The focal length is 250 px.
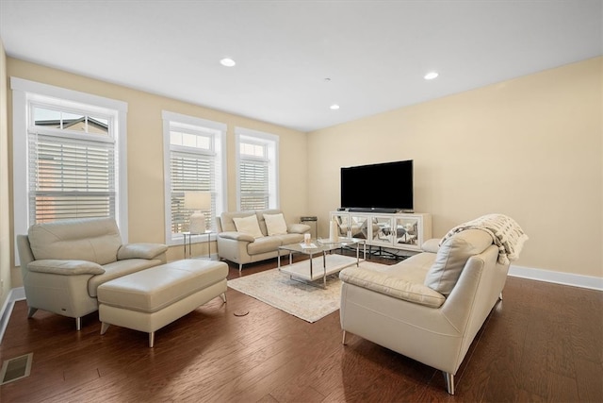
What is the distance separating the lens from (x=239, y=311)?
2604 mm

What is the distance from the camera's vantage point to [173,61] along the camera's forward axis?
3.04 m

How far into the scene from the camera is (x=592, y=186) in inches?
122

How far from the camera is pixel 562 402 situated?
4.64ft

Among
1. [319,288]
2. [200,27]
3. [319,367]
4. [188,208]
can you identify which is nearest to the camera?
[319,367]

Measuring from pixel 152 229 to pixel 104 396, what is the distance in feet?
9.29

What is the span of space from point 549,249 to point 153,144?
5.84 metres

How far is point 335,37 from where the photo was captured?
260 centimetres

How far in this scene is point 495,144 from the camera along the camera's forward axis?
12.3 ft

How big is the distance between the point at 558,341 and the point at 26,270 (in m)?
4.63

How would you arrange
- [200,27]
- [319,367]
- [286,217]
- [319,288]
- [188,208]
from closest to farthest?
[319,367] < [200,27] < [319,288] < [188,208] < [286,217]

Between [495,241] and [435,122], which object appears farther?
[435,122]

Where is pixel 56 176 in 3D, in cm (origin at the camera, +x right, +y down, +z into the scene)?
(-311, -32, 322)

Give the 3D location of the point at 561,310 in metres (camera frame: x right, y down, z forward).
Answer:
(2.59, 1.08, 2.54)

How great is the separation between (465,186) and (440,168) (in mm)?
486

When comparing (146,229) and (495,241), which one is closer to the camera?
(495,241)

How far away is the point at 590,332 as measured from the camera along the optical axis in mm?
2119

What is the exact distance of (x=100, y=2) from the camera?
6.89ft

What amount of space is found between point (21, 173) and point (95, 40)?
5.81 ft

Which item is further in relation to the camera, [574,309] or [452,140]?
[452,140]

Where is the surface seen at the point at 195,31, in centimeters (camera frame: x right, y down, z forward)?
(-104, -166, 249)

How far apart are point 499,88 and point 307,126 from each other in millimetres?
3542

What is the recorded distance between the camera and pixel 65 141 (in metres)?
3.29
